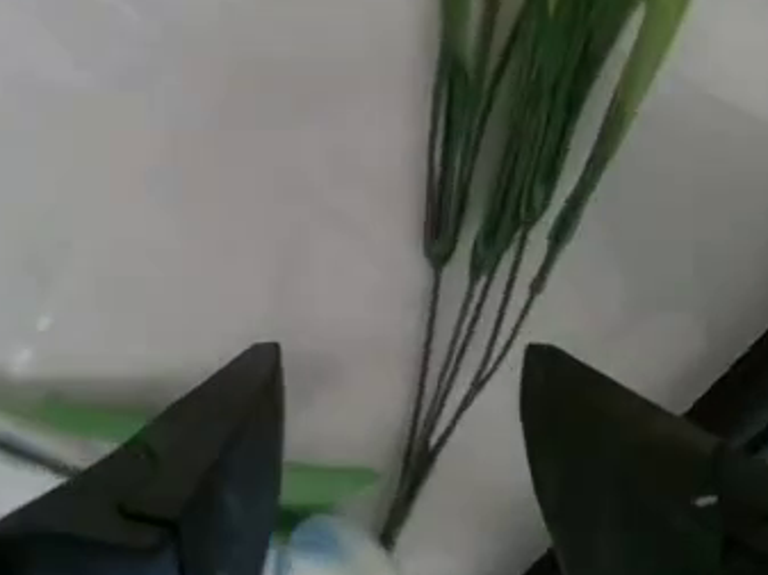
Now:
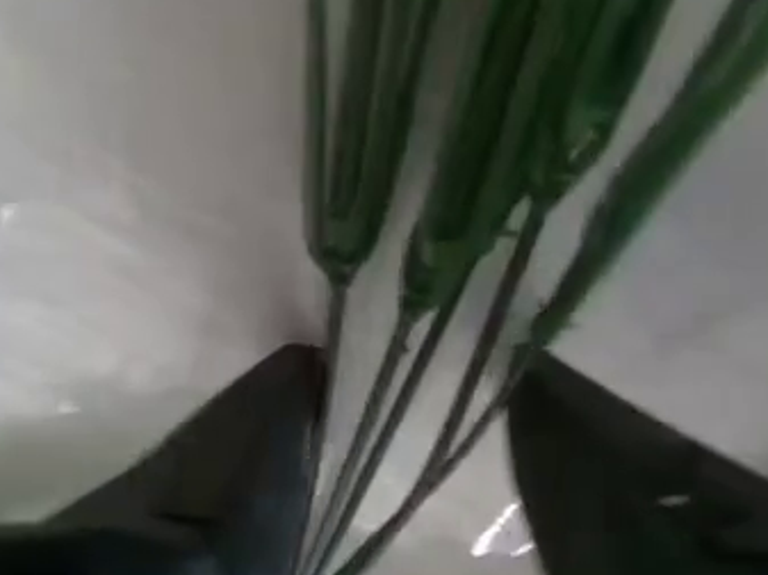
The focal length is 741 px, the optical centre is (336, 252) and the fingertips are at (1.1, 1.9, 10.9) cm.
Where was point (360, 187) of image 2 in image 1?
[444, 228]
